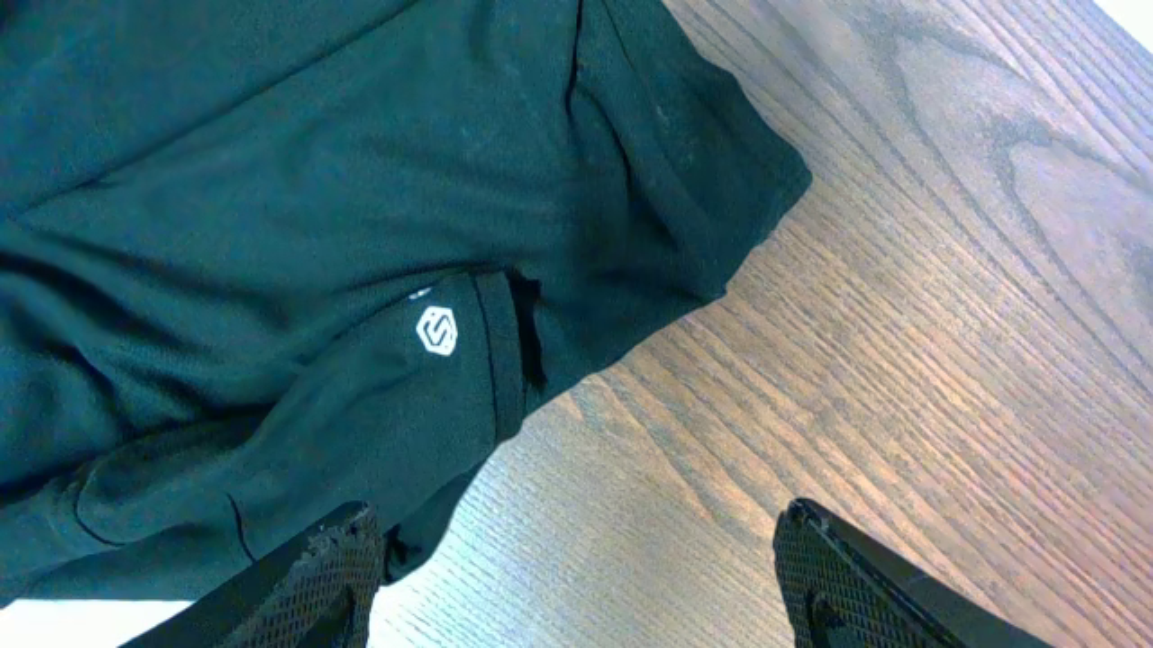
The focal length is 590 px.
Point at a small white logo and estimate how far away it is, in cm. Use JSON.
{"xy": [435, 332], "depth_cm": 23.1}
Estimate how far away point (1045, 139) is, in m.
0.312
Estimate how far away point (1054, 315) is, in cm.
30.8
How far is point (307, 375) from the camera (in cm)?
22.3
